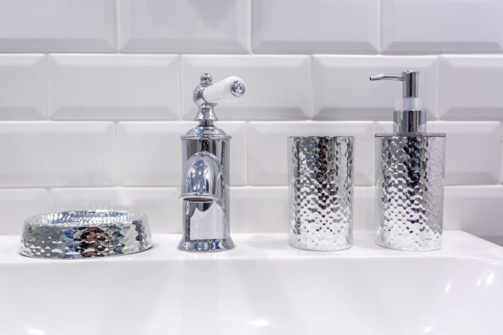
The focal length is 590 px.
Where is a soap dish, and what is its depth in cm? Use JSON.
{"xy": [85, 234], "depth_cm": 57.6}
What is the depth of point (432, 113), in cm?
70.0
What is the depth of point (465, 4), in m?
0.70
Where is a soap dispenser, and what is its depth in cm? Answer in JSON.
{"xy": [409, 175], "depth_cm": 60.0}
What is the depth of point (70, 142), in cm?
68.0
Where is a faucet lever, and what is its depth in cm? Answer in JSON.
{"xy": [215, 96], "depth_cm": 56.7}
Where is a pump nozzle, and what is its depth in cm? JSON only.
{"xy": [407, 103], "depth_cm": 61.2}
